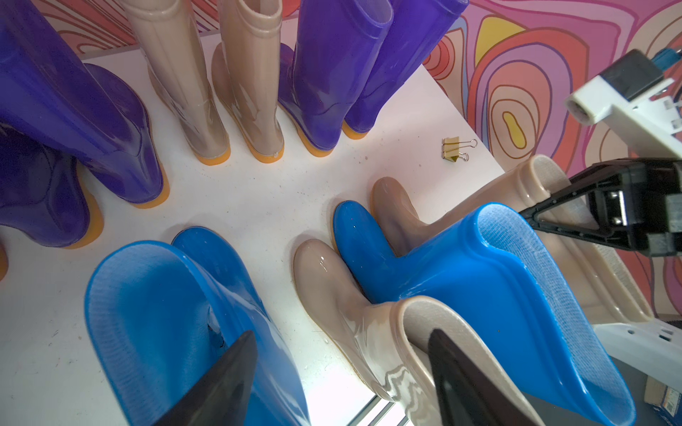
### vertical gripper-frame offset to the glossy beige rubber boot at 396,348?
down: 4.4 cm

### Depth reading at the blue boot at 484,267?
18.6 cm

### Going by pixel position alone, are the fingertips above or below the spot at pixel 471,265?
below

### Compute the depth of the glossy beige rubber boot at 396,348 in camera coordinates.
14.1 cm

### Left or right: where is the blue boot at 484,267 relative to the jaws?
right

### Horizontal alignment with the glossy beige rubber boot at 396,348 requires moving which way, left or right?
right

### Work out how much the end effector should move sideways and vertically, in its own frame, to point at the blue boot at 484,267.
right: 11.1 cm, down: 3.3 cm

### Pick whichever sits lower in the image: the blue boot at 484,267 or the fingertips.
the fingertips

